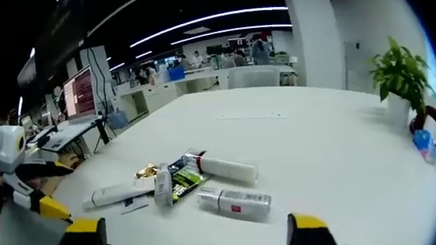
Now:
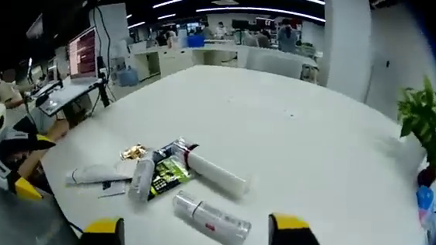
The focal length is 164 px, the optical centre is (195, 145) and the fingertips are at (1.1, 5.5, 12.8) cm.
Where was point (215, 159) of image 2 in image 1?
[223, 158]
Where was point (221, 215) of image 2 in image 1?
[242, 196]
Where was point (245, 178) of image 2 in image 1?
[253, 165]
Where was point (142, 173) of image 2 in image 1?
[163, 181]
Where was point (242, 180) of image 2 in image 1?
[252, 167]
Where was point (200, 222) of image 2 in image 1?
[225, 209]
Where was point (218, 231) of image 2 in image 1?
[243, 211]
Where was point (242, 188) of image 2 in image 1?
[253, 174]
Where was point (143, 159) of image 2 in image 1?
[160, 172]
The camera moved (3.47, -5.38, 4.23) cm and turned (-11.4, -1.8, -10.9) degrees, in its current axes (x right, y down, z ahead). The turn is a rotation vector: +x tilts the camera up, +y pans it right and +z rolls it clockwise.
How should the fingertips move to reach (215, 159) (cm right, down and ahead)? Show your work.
Match in image 1: (223, 158)
Lens distortion: small
Without the rotation = (223, 158) rotated by (11.4, 1.8, 10.9) degrees = (228, 131)
Parallax in y = 131 − 159 = -28 px
Pixels from centre = 131 − 145 = -14 px
Depth = (focal length × move down − pixels from centre × move ahead) / parallax = (164 × (-5.38) − (-14) × 4.23) / (-28) = (-882.32 − (-59.22)) / (-28) = -823.1 / (-28) = 29.4 cm
Right of the camera = (x − centre x) × depth / focal length = (215 − 195) × 29.4 / 164 = 3.6 cm
Down from the camera = (y − centre y) × depth / focal length = (159 − 145) × 29.4 / 164 = 2.5 cm
From the fingertips = (right, down, depth) − fingertips = (3.6, 2.5, 29.4) − (1.1, 5.5, 12.8) = (2.5, -3.0, 16.6) cm
Would the fingertips close on that exact spot? no
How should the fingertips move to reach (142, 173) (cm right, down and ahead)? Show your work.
Match in image 1: (163, 181)
Lens distortion: small
Without the rotation = (163, 181) rotated by (11.4, 1.8, 10.9) degrees = (166, 142)
Parallax in y = 142 − 173 = -31 px
Pixels from centre = 142 − 145 = -3 px
Depth = (focal length × move down − pixels from centre × move ahead) / parallax = (164 × (-5.38) − (-3) × 4.23) / (-31) = (-882.32 − (-12.69)) / (-31) = -869.63 / (-31) = 28.1 cm
Right of the camera ≈ -9.5 cm
Down from the camera ≈ 5.0 cm
From the fingertips = (right, down, depth) − fingertips = (-9.5, 5.0, 28.1) − (1.1, 5.5, 12.8) = (-10.6, -0.5, 15.3) cm
Would the fingertips close on that exact spot? no
